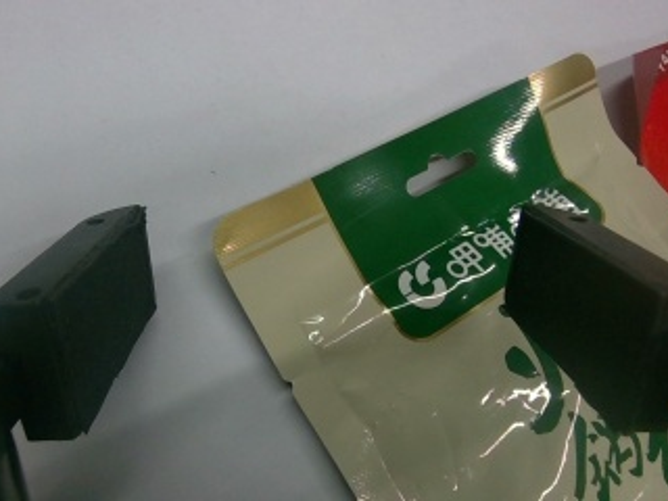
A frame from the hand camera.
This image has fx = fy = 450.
Tell me how far into the scene the surface at (x=324, y=335) sits, measured from the camera.
4.1 inches.
which is deeper the beige packet at (x=403, y=345) or the surface at (x=130, y=291)
The beige packet at (x=403, y=345).
Does the surface at (x=251, y=84) lie farther from the camera than the surface at (x=422, y=412)? Yes or no?
Yes.
Range to the surface at (x=239, y=431)?
3.6 inches.
